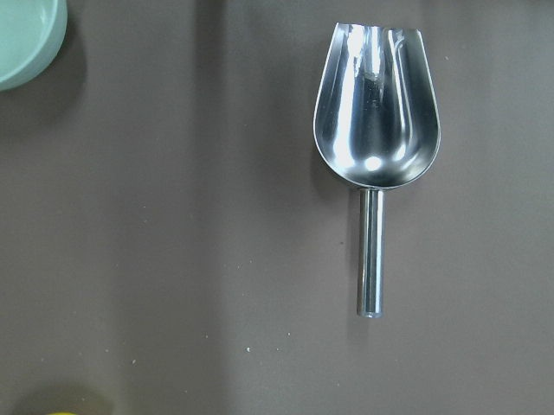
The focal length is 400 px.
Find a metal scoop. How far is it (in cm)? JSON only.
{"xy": [376, 118], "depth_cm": 32.0}
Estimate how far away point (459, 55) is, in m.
0.34
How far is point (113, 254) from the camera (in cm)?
33.8
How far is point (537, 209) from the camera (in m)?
0.34
